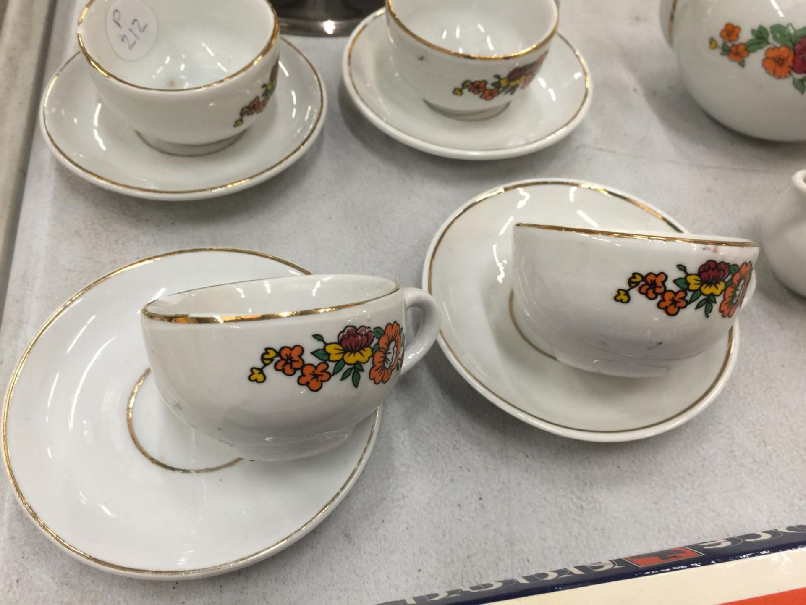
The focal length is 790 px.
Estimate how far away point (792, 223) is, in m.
0.271
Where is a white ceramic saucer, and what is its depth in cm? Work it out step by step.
Pixel: (524, 365)
Edges: (449, 218), (664, 431)
Size in the image = √((664 − 449)² + (431 − 218)²) = 303 px
Real size ≈ 9.5 cm
Depth = focal length × real size / size in the image = 790 × 9.5 / 303 = 24.8 cm
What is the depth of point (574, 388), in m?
0.242
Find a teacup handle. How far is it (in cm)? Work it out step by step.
Pixel: (425, 327)
Edges: (413, 366), (424, 292)
Size in the image = √((424 − 413)² + (366 − 292)²) = 75 px
Real size ≈ 2.1 cm
Depth = focal length × real size / size in the image = 790 × 2.1 / 75 = 22.1 cm
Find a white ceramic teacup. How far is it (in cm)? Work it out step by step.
Pixel: (283, 357)
Edges: (153, 374), (436, 335)
Size in the image = √((436 − 153)² + (374 − 335)²) = 286 px
Real size ≈ 6.9 cm
Depth = focal length × real size / size in the image = 790 × 6.9 / 286 = 19.1 cm
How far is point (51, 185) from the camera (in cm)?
28.6
